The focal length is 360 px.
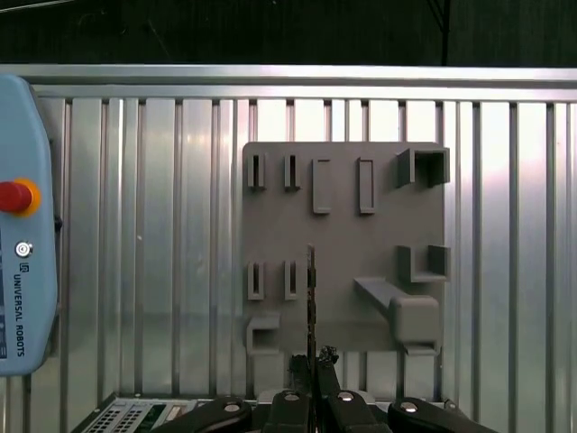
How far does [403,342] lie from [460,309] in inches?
7.03

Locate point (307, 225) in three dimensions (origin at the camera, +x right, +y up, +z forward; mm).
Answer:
(21, -5, 368)

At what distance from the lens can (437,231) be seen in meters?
0.369

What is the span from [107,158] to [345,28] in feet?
3.449

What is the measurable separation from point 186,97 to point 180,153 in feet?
0.196

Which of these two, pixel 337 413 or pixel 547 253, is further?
pixel 547 253

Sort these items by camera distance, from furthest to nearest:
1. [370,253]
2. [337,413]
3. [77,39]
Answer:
[77,39]
[370,253]
[337,413]

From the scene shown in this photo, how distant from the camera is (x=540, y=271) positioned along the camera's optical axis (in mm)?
374

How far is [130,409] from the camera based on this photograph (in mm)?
340

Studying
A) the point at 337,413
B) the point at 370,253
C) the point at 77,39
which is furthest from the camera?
the point at 77,39

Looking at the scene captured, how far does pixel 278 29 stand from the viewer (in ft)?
3.835

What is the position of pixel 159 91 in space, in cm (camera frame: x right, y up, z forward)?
(-13.5, 13.7, 37.5)

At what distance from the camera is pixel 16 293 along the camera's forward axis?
1.112 ft

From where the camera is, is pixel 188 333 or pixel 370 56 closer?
pixel 188 333

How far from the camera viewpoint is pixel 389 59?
1167 millimetres

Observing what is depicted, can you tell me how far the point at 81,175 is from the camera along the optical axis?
0.374m

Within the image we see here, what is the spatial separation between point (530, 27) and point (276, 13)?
33.47 inches

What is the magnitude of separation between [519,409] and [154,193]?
447mm

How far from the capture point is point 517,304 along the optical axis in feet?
1.227

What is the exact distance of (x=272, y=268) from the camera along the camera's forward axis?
0.368 m

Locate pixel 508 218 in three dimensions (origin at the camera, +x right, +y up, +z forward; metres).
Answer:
(0.235, 0.003, 0.376)

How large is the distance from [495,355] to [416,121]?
26.2 centimetres

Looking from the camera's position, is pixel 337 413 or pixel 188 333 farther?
pixel 188 333
